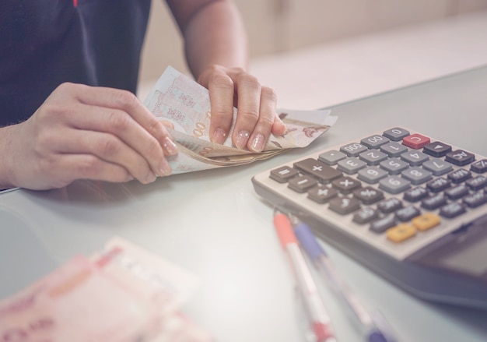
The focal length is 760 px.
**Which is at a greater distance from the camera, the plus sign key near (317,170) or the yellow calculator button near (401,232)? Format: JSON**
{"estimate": "plus sign key"}

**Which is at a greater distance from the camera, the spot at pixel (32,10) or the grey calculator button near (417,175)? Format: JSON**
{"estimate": "spot at pixel (32,10)"}

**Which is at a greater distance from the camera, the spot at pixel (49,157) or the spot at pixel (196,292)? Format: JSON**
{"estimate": "spot at pixel (49,157)"}

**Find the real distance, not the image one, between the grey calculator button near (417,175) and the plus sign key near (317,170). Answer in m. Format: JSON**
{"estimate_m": 0.06}

